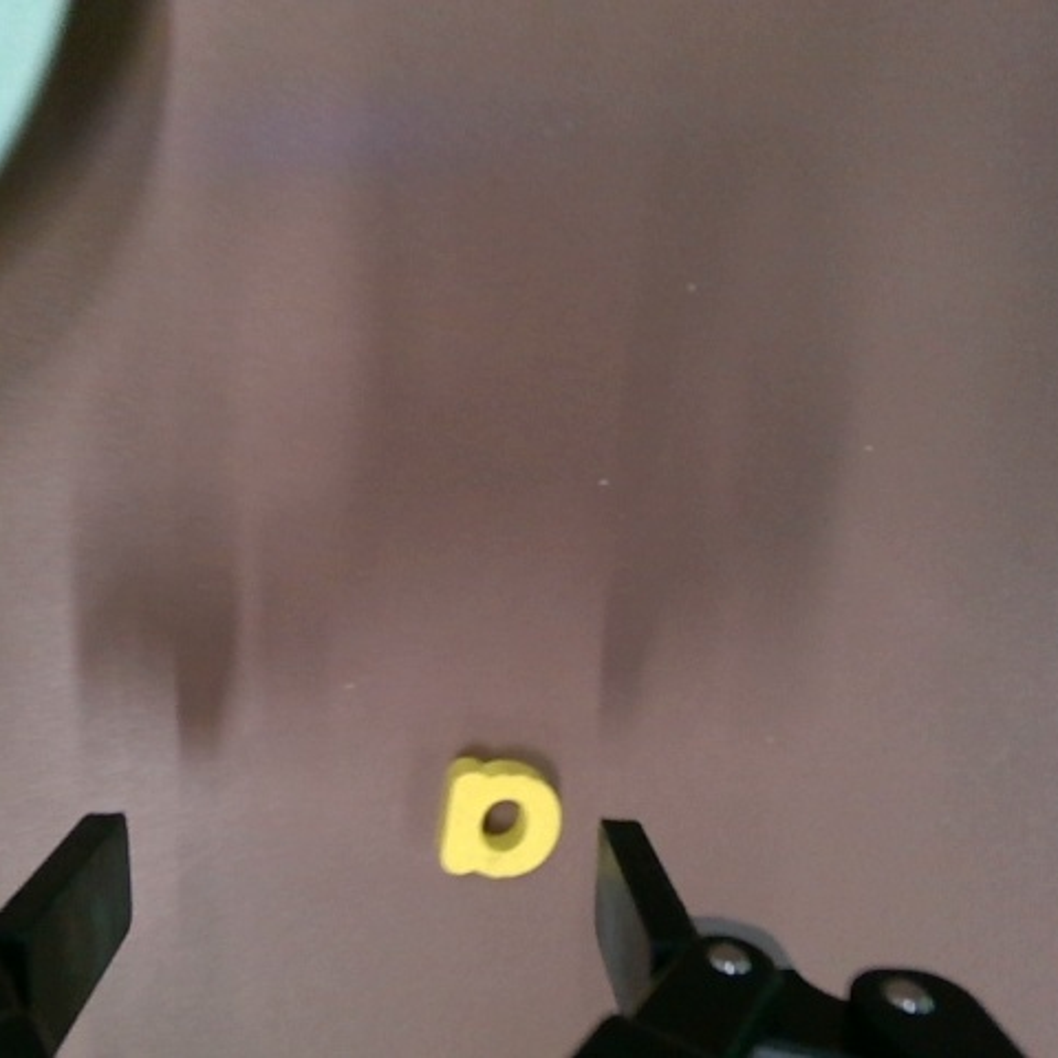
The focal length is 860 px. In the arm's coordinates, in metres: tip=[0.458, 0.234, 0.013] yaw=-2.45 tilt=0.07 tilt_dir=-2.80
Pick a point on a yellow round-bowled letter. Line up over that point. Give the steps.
Yellow round-bowled letter: at (499, 812)
Where the gripper would land: (369, 791)
Gap right in the image ≈ 0.029 m
Gap up in the image ≈ -0.006 m
Image right, in the arm's axes = (cos(yaw), sin(yaw)) = (cos(-2.45), sin(-2.45)) = (-0.770, -0.638)
Image up, in the arm's axes = (-sin(yaw), cos(yaw)) = (0.638, -0.770)
Move = gap right × image right + gap up × image up = 0.029 × (-0.770, -0.638) + (-0.006) × (0.638, -0.770) = (-0.026, -0.014) m
New position = tip + move = (0.458, 0.234) + (-0.026, -0.014) = (0.432, 0.220) m
Length of the move = √((-0.026)² + (-0.014)²) = 0.030 m
Lined up to begin with (within 0.02 m)? 0.030 ≥ 0.02, so no
